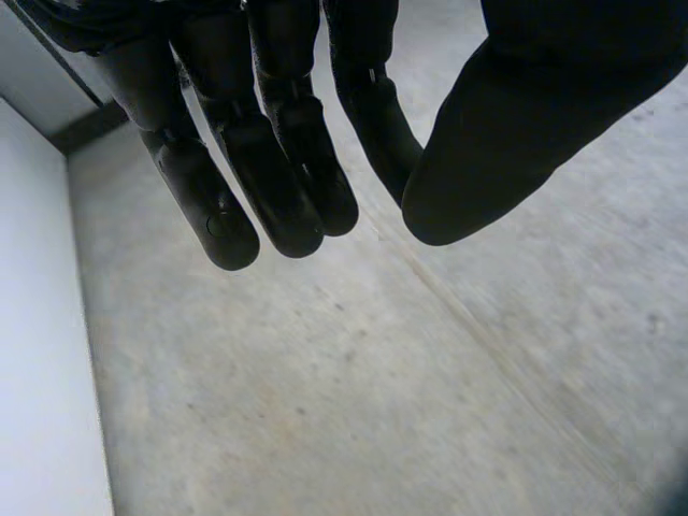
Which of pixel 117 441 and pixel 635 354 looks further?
pixel 117 441

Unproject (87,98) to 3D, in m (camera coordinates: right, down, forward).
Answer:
(-0.714, -0.454, 1.160)

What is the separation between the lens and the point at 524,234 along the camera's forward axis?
2.179 ft

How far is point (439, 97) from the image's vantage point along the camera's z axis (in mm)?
903

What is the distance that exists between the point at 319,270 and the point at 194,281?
0.25 m

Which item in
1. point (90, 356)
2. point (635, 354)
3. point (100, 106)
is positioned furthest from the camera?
point (100, 106)

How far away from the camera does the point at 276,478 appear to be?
0.56 m

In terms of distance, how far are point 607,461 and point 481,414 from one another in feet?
0.47

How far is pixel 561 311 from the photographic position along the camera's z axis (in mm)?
582

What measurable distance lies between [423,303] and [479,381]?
0.464 feet

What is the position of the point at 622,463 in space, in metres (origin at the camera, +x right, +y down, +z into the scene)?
(0.312, 0.227, 0.469)

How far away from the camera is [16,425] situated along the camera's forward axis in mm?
556

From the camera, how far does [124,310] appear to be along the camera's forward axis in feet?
2.65

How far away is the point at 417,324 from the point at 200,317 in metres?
0.38

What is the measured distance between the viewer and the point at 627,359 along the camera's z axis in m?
0.53

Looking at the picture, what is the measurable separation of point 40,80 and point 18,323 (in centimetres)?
75.6

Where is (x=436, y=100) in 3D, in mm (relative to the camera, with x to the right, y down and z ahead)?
(197, -345, 900)

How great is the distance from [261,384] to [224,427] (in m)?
0.08

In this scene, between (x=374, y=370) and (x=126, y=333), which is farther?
(x=126, y=333)

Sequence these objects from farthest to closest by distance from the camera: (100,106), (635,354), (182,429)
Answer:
(100,106) → (182,429) → (635,354)

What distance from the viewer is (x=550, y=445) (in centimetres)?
49.8

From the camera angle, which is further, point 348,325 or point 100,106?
point 100,106

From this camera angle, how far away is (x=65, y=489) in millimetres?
564
